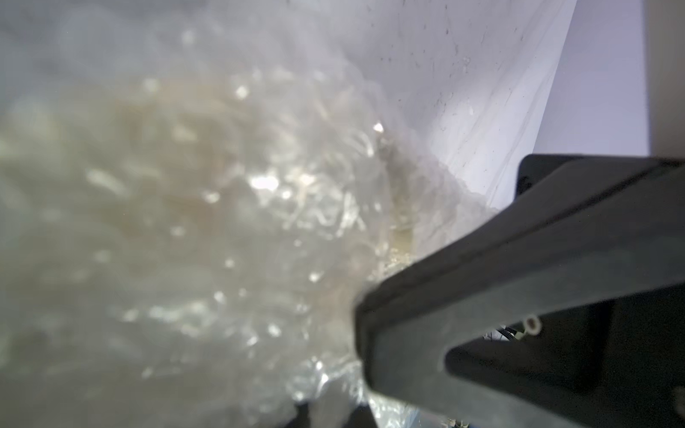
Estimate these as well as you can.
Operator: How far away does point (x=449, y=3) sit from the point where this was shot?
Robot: 11.5 cm
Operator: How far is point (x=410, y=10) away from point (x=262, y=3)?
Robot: 5.8 cm
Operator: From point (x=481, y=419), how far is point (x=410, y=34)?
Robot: 10.6 cm
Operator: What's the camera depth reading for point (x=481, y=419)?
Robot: 6.6 cm
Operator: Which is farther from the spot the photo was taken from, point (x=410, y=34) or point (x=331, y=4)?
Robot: point (x=410, y=34)
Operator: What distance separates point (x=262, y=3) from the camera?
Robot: 5.8 cm
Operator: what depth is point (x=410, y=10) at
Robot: 9.6 cm
